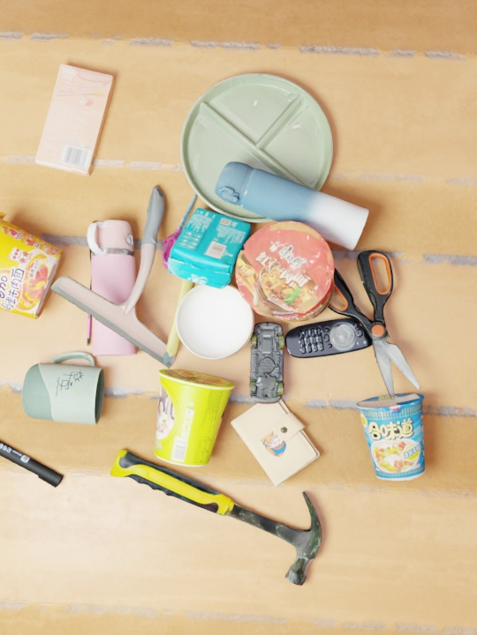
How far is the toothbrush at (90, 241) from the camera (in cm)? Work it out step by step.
Opposite edges: (91, 222), (86, 343)
Physical size across the line of sight: about 18.3 cm
Size in pixels = sqrt((91 - 86)^2 + (343 - 222)^2) = 121 px
Focal length: about 810 px
Depth = focal length * physical size / size in pixels = 810 * 18.3 / 121 = 122.5 cm
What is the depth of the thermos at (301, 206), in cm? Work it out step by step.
Opposite edges: (219, 176), (363, 231)
Physical size across the line of sight: about 22.3 cm
Size in pixels = sqrt((363 - 219)^2 + (231 - 176)^2) = 154 px
Depth = focal length * physical size / size in pixels = 810 * 22.3 / 154 = 117.3 cm
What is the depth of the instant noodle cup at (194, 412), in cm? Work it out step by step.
Opposite edges: (194, 371), (194, 467)
Physical size across the line of sight: about 13.8 cm
Size in pixels = 467 - 371 = 96 px
Depth = focal length * physical size / size in pixels = 810 * 13.8 / 96 = 116.4 cm
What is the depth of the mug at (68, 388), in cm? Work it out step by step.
Opposite edges: (22, 388), (104, 388)
Physical size across the line of sight: about 12.0 cm
Size in pixels = 104 - 22 = 82 px
Depth = focal length * physical size / size in pixels = 810 * 12.0 / 82 = 118.5 cm
